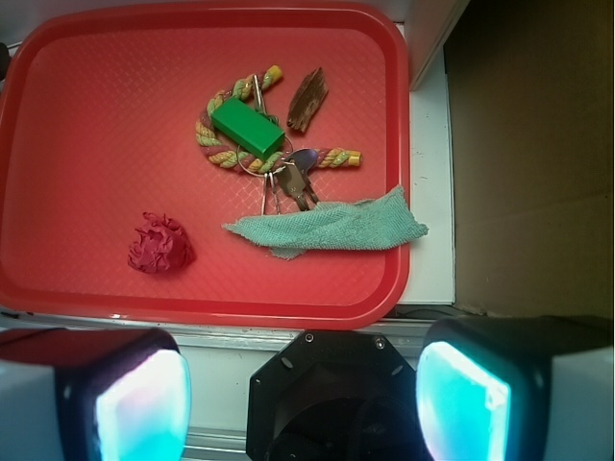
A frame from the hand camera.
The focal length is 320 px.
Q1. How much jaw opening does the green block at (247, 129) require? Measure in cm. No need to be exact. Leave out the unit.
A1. 3

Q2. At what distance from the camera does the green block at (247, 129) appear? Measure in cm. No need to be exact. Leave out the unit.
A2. 27

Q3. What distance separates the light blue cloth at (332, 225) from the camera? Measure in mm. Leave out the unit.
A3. 265

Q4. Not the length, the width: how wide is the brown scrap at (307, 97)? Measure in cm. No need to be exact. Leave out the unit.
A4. 3

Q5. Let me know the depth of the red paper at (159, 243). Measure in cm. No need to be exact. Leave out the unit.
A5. 26

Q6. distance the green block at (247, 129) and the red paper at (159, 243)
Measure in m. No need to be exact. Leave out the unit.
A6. 0.12

